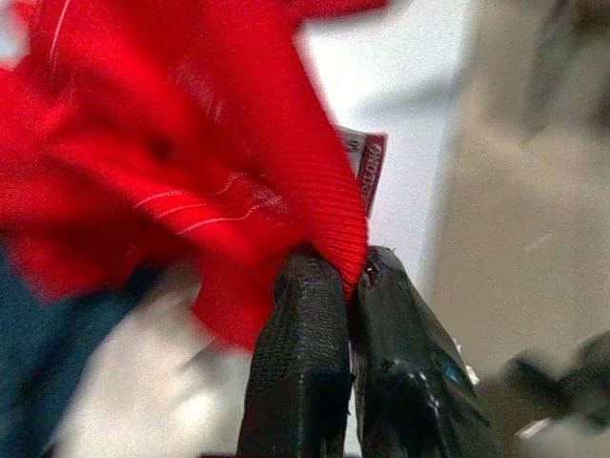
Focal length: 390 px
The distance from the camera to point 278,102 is three inches.
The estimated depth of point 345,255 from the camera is three inches.
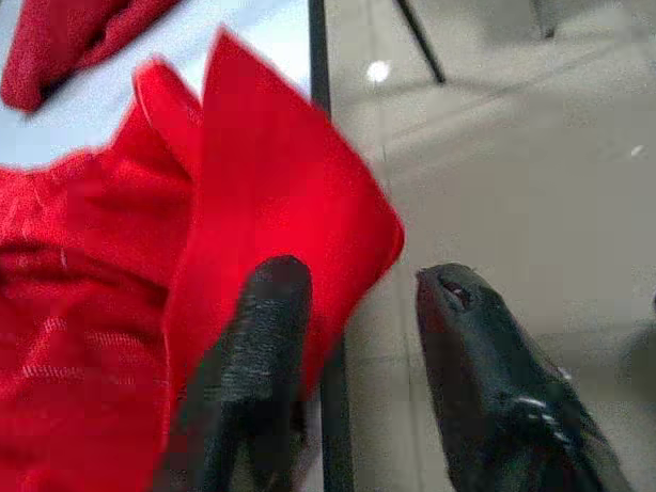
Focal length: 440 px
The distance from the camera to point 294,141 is five inches.
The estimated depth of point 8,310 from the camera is five inches.
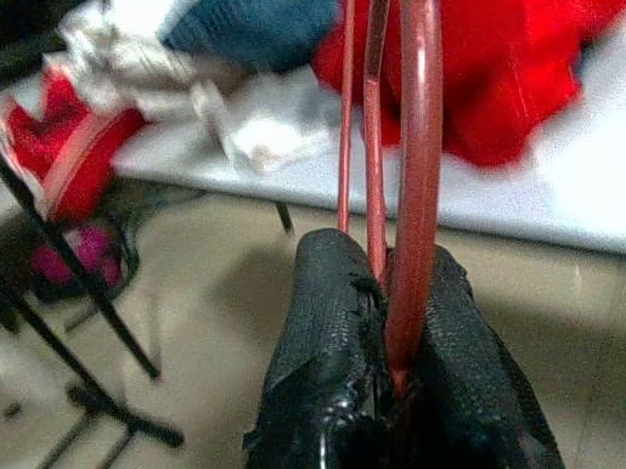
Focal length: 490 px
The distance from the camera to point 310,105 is seventeen inches.
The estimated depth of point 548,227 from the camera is ten inches.
